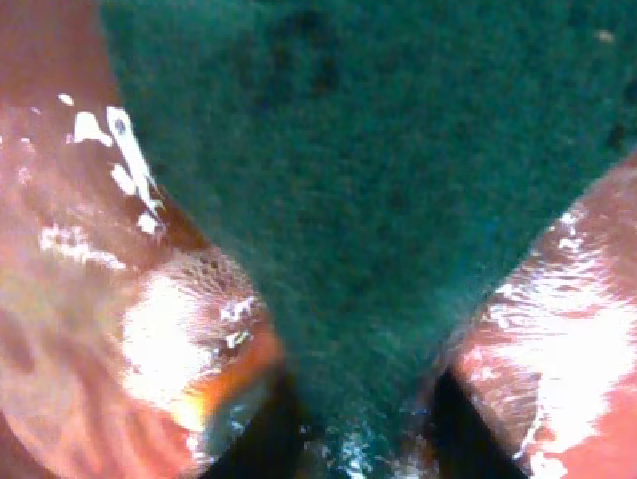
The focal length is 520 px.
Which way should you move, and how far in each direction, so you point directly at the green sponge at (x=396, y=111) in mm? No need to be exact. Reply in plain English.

Needs 5 millimeters to the right and 49 millimeters up to point at the green sponge at (x=396, y=111).

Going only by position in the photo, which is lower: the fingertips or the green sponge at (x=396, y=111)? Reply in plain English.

The fingertips are lower in the photo.

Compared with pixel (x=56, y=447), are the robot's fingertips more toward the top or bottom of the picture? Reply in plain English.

The robot's fingertips are nearer the top of the picture than pixel (x=56, y=447).

